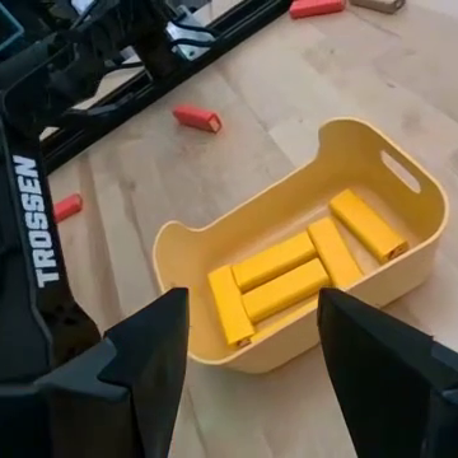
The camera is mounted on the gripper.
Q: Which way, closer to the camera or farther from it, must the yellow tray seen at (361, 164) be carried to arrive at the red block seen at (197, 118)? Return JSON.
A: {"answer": "farther"}
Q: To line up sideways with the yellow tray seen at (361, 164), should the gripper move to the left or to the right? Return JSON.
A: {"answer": "right"}
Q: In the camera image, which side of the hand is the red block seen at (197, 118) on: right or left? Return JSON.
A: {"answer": "left"}
